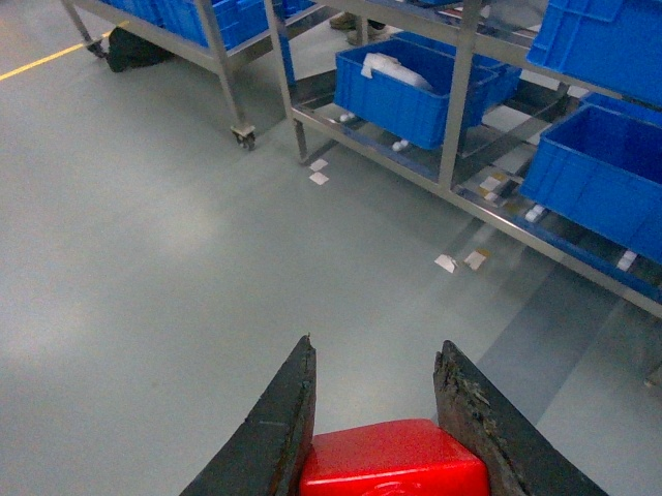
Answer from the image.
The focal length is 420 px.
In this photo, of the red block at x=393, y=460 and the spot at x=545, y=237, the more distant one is the spot at x=545, y=237.
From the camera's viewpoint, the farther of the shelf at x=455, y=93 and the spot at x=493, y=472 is the shelf at x=455, y=93.
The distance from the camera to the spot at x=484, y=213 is 107 centimeters.
